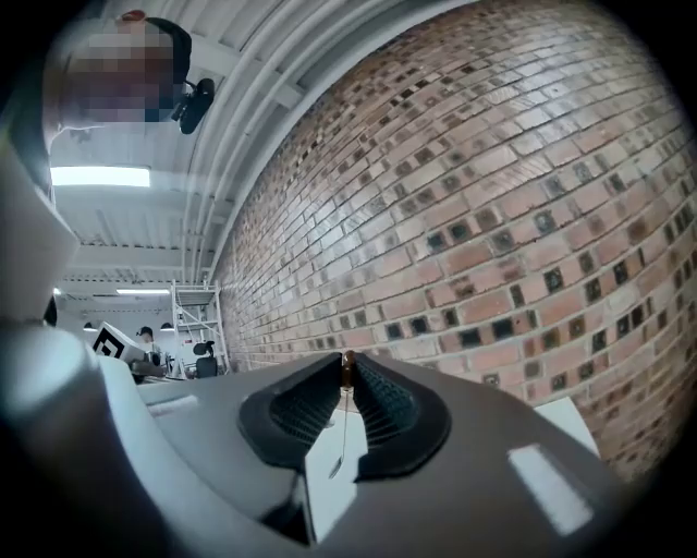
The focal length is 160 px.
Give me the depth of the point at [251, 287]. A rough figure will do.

The estimated depth of the point at [251, 287] from the camera is 110 centimeters.

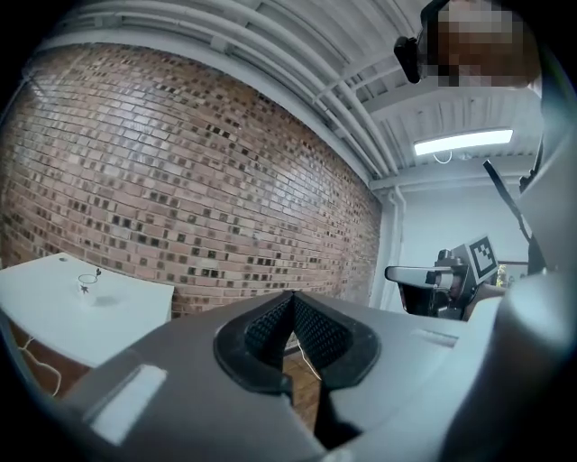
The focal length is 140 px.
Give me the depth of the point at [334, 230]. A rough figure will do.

The estimated depth of the point at [334, 230] from the camera is 149 centimeters.

